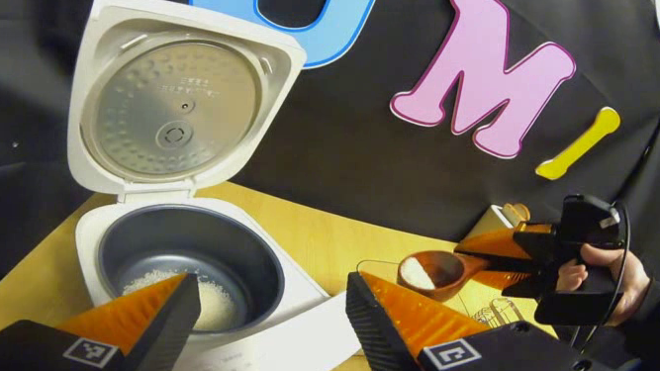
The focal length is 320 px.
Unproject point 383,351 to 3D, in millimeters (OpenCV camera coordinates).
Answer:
(21, 67, 98)

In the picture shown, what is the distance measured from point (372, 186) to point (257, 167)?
256 millimetres

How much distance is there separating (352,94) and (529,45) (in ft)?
1.219

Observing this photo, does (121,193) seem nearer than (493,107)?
Yes

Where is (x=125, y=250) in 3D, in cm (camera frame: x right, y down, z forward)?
(-23.3, 9.7, 31.1)

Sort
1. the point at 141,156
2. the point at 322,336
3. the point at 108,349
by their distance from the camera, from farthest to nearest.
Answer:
the point at 141,156 → the point at 322,336 → the point at 108,349

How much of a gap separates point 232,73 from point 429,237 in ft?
2.504

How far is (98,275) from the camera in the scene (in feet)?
0.726

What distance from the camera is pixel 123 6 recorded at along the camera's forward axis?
155 millimetres

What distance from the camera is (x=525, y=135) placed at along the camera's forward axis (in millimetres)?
609

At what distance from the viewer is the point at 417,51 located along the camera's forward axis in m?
0.474

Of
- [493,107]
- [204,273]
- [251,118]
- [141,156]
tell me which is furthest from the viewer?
[493,107]

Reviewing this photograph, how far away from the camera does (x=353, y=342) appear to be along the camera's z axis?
25.2 centimetres

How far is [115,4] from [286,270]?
0.343 m

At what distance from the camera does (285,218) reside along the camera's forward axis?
708mm

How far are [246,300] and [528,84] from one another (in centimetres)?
64.9

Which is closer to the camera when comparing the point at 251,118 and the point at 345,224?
the point at 251,118

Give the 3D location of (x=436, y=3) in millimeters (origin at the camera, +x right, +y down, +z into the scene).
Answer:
(188, -317, 412)

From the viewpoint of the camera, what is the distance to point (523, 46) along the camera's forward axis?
1.515 ft

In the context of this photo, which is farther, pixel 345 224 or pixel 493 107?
pixel 345 224

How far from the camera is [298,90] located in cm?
51.7

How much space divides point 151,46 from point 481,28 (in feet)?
1.656

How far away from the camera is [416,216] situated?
2.584 ft
